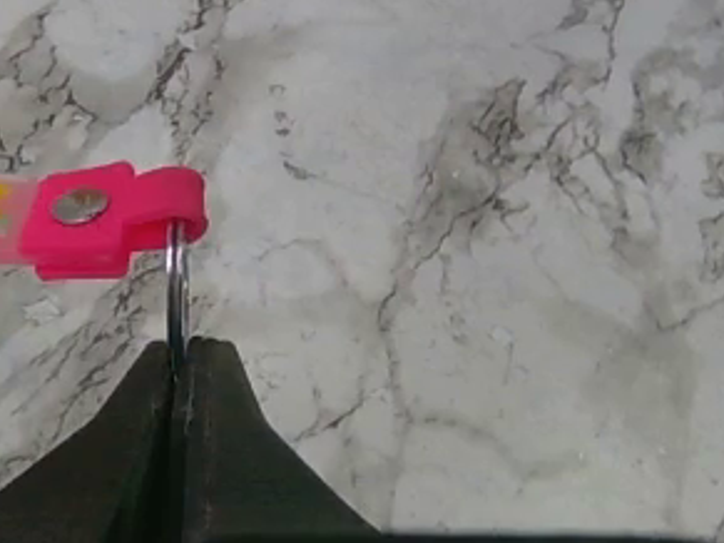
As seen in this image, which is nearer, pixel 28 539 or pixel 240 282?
pixel 28 539

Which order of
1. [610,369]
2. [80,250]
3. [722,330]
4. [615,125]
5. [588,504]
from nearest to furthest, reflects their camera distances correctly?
1. [80,250]
2. [588,504]
3. [610,369]
4. [722,330]
5. [615,125]

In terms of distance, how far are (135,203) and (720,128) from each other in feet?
1.089

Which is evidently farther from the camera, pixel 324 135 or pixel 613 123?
pixel 613 123

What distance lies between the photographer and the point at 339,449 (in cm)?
27.6

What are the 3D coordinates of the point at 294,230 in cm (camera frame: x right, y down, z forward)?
(-2.2, -1.3, 31.3)

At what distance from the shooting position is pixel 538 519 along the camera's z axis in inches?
11.22

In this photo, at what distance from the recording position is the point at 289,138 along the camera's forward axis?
333mm

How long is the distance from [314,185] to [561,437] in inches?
4.33

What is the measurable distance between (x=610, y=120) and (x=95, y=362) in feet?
0.738

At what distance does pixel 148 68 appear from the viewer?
330mm

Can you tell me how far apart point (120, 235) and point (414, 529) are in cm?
17.6

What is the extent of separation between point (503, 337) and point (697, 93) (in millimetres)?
164

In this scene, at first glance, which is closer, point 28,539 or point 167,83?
point 28,539

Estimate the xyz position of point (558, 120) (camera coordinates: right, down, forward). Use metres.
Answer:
(0.073, -0.057, 0.380)

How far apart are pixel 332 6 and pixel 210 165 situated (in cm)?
9.9

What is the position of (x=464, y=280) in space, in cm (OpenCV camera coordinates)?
(3.2, 0.3, 32.4)

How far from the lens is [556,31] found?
0.410 m

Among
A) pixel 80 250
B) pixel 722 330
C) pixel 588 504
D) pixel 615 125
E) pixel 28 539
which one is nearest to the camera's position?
pixel 28 539

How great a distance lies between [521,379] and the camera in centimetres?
30.9

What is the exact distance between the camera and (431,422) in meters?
0.291

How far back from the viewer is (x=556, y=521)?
0.286 metres

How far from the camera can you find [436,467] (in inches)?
11.14
